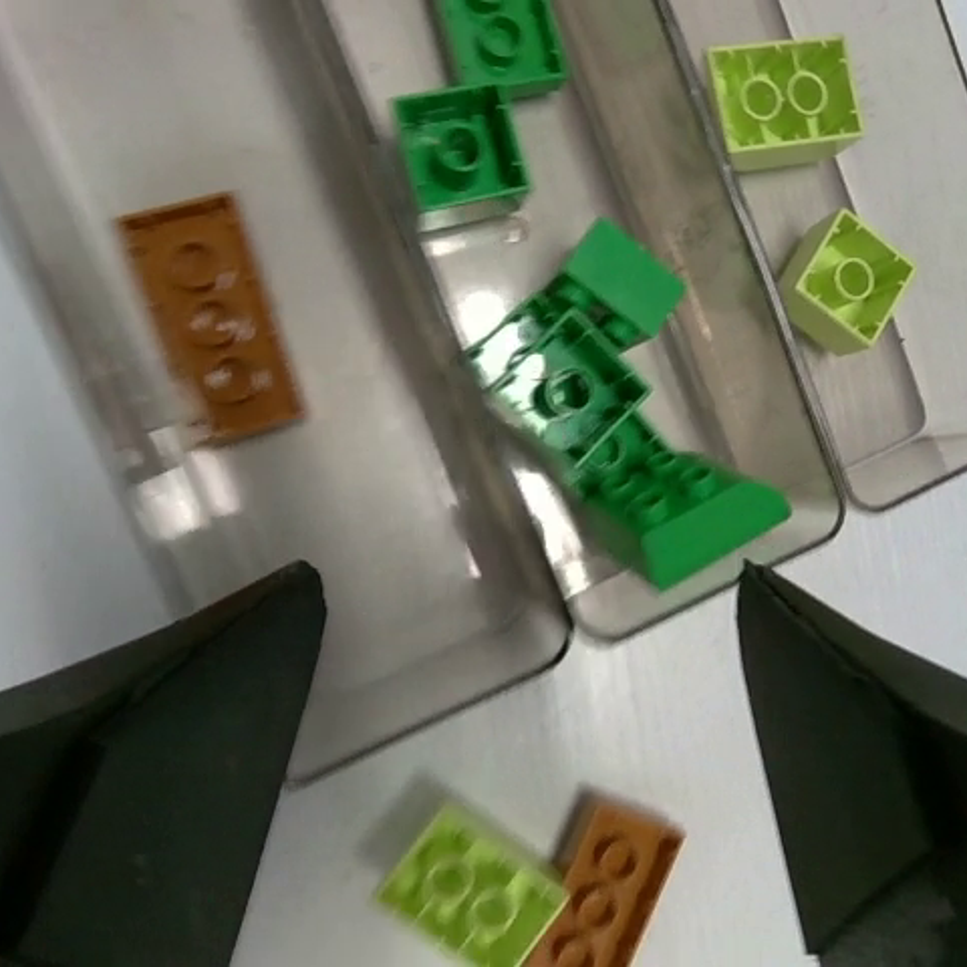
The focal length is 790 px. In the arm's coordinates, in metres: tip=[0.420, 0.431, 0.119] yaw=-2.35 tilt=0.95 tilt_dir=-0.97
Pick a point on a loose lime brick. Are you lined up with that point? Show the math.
Loose lime brick: at (456, 883)
Spot straight below the gripper: (461, 560)
Error right in the image: about -0.003 m
Error up in the image: about -0.091 m
Image right, in the arm's axes = (cos(yaw), sin(yaw)) = (cos(-2.35), sin(-2.35)) = (-0.703, -0.711)
Image up, in the arm's axes = (-sin(yaw), cos(yaw)) = (0.711, -0.703)
Move = error right * image right + error up * image up = -0.003 * (-0.703, -0.711) + (-0.091) * (0.711, -0.703) = (-0.063, 0.066) m
Target = tip + move = (0.420, 0.431) + (-0.063, 0.066) = (0.357, 0.497) m
Length of the move = sqrt((-0.063)^2 + 0.066^2) = 0.091 m
Lined up (within 0.02 m)? 0.091 >= 0.02, so no
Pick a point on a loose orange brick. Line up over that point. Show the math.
Loose orange brick: at (611, 879)
Spot straight below the gripper: (461, 560)
Error right in the image: about 0.046 m
Error up in the image: about -0.099 m
Image right, in the arm's axes = (cos(yaw), sin(yaw)) = (cos(-2.35), sin(-2.35)) = (-0.703, -0.711)
Image up, in the arm's axes = (-sin(yaw), cos(yaw)) = (0.711, -0.703)
Move = error right * image right + error up * image up = 0.046 * (-0.703, -0.711) + (-0.099) * (0.711, -0.703) = (-0.103, 0.037) m
Target = tip + move = (0.420, 0.431) + (-0.103, 0.037) = (0.317, 0.468) m
Length of the move = sqrt((-0.103)^2 + 0.037^2) = 0.109 m
Already lined up (within 0.02 m)? 0.109 >= 0.02, so no
